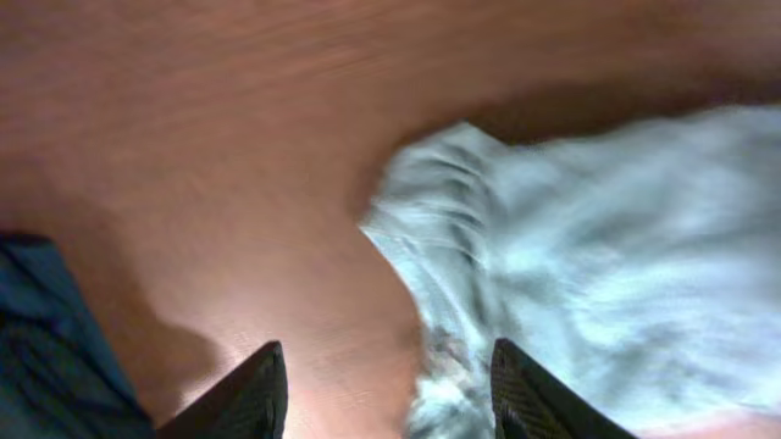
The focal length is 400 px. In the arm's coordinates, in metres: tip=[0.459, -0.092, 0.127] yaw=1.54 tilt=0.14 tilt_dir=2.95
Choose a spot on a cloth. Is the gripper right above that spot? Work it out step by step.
Cloth: at (587, 248)
Going straight down, the gripper lands at: (385, 210)
Error right in the image ≈ 0.113 m
Error up in the image ≈ -0.021 m
Image right, in the arm's axes = (cos(yaw), sin(yaw)) = (cos(1.54), sin(1.54)) = (0.031, 1.000)
Image up, in the arm's axes = (-sin(yaw), cos(yaw)) = (-1.000, 0.031)
Move = error right * image right + error up * image up = 0.113 * (0.031, 1.000) + (-0.021) * (-1.000, 0.031) = (0.025, 0.112) m
Goal = tip + move = (0.459, -0.092) + (0.025, 0.112) = (0.484, 0.020) m
Length of the move = sqrt(0.025^2 + 0.112^2) = 0.115 m
Lined up (within 0.02 m)? 0.115 >= 0.02, so no
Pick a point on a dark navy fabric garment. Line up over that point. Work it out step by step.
Dark navy fabric garment: at (66, 390)
Going straight down, the gripper lands at: (385, 210)
Error right in the image ≈ -0.166 m
Error up in the image ≈ -0.089 m
Image right, in the arm's axes = (cos(yaw), sin(yaw)) = (cos(1.54), sin(1.54)) = (0.031, 1.000)
Image up, in the arm's axes = (-sin(yaw), cos(yaw)) = (-1.000, 0.031)
Move = error right * image right + error up * image up = -0.166 * (0.031, 1.000) + (-0.089) * (-1.000, 0.031) = (0.084, -0.169) m
Goal = tip + move = (0.459, -0.092) + (0.084, -0.169) = (0.543, -0.261) m
Length of the move = sqrt(0.084^2 + (-0.169)^2) = 0.189 m
Lined up to begin with (within 0.02 m)? 0.189 >= 0.02, so no
